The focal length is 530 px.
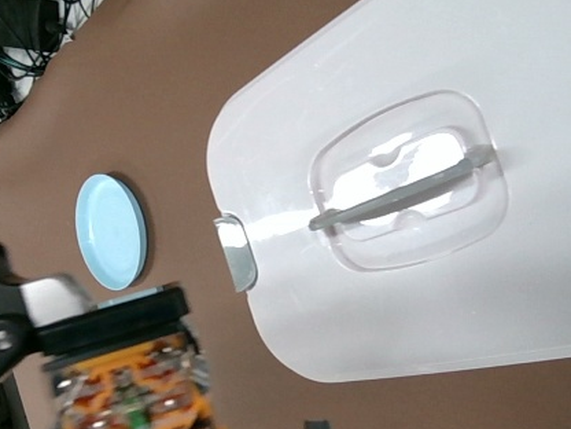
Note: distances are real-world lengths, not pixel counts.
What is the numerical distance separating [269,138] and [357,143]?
0.246ft

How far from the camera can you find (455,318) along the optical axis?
33.1 centimetres

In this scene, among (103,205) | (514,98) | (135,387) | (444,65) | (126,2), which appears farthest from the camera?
(103,205)

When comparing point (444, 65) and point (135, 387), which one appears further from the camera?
point (444, 65)

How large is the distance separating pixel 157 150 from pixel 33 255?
475 mm

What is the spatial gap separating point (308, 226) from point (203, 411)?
270 mm

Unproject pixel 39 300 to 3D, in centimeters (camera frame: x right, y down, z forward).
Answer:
(-6.6, 2.3, 13.6)

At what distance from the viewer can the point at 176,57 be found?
68.2 cm

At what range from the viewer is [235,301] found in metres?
0.67

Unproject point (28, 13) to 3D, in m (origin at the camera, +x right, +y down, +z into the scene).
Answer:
(-0.436, -0.342, 0.882)

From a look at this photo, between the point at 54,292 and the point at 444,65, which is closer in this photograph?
the point at 54,292

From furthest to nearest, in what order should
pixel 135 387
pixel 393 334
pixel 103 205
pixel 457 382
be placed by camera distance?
pixel 103 205 > pixel 457 382 > pixel 393 334 > pixel 135 387

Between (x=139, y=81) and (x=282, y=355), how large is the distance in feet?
1.57

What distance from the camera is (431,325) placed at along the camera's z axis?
1.120 feet

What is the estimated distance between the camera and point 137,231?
76.0 centimetres

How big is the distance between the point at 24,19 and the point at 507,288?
0.90 meters

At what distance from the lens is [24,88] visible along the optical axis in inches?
37.69

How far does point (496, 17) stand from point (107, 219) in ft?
2.14

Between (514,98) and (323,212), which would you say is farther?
(323,212)

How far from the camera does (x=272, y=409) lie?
25.60 inches

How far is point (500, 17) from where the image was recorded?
0.30 metres

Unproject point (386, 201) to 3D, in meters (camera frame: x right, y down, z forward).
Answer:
(0.062, -0.008, 0.337)

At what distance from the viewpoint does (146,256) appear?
0.78m
